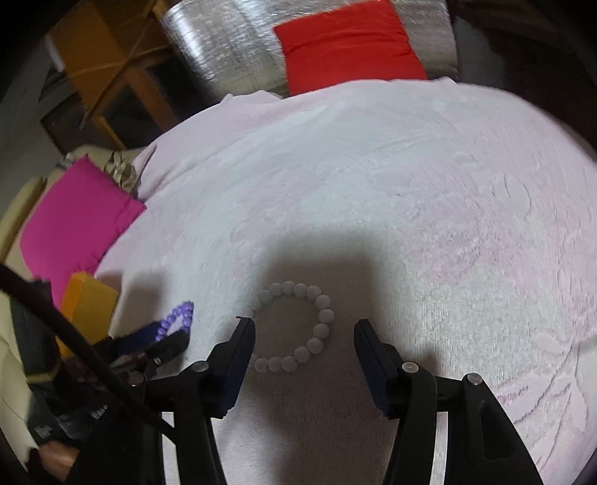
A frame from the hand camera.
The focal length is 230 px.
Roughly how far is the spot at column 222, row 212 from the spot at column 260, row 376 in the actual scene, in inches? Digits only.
7

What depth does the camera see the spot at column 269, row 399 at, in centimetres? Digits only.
12

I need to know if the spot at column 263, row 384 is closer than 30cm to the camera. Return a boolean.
True

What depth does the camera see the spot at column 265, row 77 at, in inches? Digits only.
26

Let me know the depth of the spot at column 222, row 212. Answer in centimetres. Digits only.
25

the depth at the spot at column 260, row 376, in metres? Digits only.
0.13

